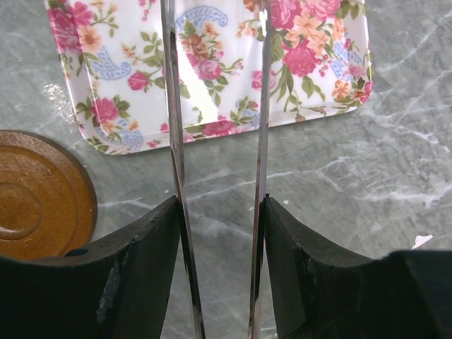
the floral tray at (106, 127) side relative to gripper (left/right) - left
remaining gripper advance to the floral tray at (106, 127) - 6.5 centimetres
